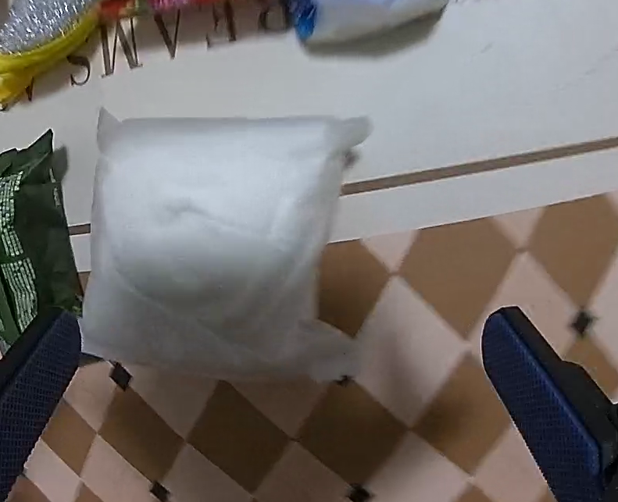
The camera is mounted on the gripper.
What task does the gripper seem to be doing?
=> Picking up a soft, pillow-like packet
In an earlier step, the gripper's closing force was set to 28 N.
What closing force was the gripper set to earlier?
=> 28 N
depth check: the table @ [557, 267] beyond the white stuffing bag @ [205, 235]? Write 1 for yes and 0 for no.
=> 1
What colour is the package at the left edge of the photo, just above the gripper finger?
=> The package is dark green.
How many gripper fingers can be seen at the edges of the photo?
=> Two gripper fingers can be seen.
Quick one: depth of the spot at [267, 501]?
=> 234 mm
